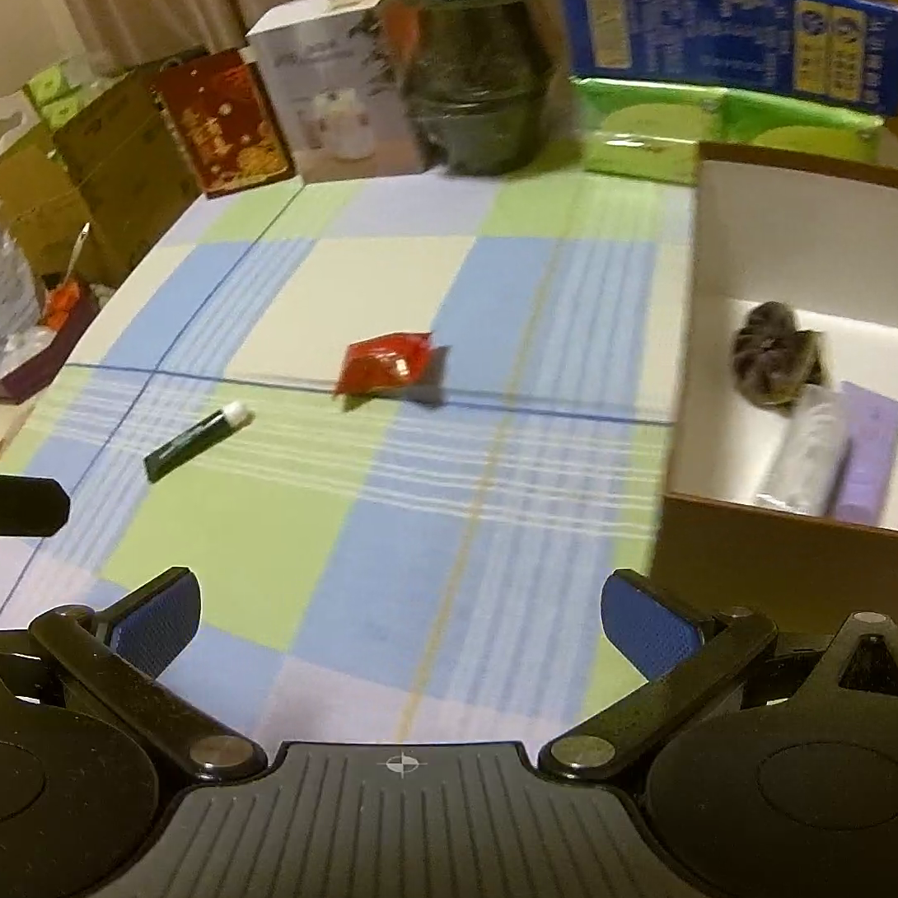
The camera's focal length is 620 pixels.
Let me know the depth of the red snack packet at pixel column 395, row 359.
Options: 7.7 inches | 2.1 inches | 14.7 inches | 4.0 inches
14.7 inches
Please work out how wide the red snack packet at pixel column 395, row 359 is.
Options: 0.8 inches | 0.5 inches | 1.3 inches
1.3 inches
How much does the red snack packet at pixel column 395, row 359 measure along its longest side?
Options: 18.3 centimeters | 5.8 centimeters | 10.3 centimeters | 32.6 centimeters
5.8 centimeters
